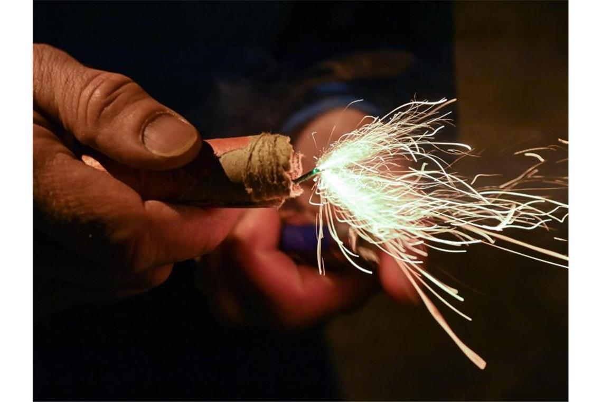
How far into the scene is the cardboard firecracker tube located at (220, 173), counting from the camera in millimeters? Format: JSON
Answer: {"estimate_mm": 149}
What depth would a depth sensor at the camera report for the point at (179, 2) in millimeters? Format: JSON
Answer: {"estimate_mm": 184}
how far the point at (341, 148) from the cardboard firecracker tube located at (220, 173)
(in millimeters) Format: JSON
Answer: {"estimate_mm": 46}
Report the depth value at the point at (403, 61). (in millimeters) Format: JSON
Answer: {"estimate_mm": 186}
